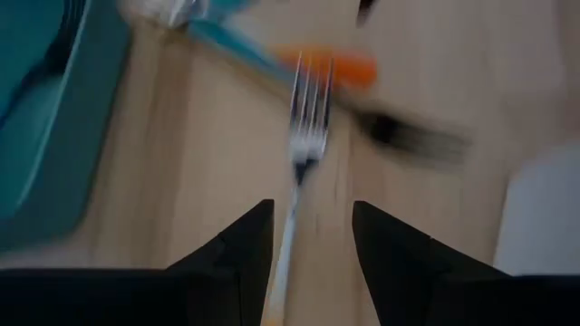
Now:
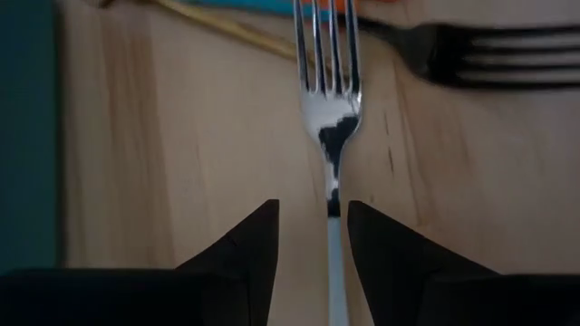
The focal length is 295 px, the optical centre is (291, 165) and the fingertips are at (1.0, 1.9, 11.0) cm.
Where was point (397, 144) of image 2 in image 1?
[341, 182]
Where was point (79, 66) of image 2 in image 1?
[134, 84]
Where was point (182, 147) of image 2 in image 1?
[196, 157]
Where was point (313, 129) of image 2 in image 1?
[291, 157]
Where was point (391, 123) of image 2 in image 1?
[340, 166]
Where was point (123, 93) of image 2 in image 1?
[162, 111]
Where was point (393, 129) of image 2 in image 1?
[341, 171]
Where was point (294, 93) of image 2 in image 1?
[282, 134]
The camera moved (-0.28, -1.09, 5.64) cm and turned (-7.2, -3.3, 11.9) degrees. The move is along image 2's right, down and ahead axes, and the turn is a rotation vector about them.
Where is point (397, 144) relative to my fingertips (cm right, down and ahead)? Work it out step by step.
In image 1: (341, 182)
Lens distortion: small
Without the rotation = (341, 182) rotated by (7.2, 3.3, -11.9) degrees = (357, 132)
Shift in x = 357 - 397 = -40 px
Pixels from centre = 357 - 291 = 66 px
Depth = (focal length · move right - pixels from centre · move ahead) / shift = (295 · (-0.28) - 66 · 5.64) / (-40) = (-82.6 - 372.24) / (-40) = -454.84 / (-40) = 11.4 cm
Right of the camera = (x - centre x) · depth / focal length = (397 - 291) · 11.4 / 295 = 4.1 cm
Down from the camera = (y - centre y) · depth / focal length = (144 - 165) · 11.4 / 295 = -0.8 cm
Offset = (right, down, depth) - fingertips = (4.1, -0.8, 11.4) - (1.0, 1.9, 11.0) = (3.1, -2.7, 0.4) cm
Between the fingers? no
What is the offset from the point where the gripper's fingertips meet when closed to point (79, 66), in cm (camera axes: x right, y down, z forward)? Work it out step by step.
In image 1: (134, 84)
Lens distortion: small
Without the rotation = (134, 84) rotated by (7.2, 3.3, -11.9) degrees = (133, 79)
Shift in x = 133 - 79 = 54 px
Pixels from centre = 133 - 291 = -158 px
Depth = (focal length · move right - pixels from centre · move ahead) / shift = (295 · (-0.28) - (-158) · 5.64) / 54 = (-82.6 - (-891.12)) / 54 = 808.52 / 54 = 15.0 cm
Right of the camera ≈ -11.0 cm
Down from the camera ≈ -5.1 cm
Offset = (right, down, depth) - fingertips = (-11.0, -5.1, 15.0) - (1.0, 1.9, 11.0) = (-12.0, -7.0, 4.0) cm
Between the fingers? no
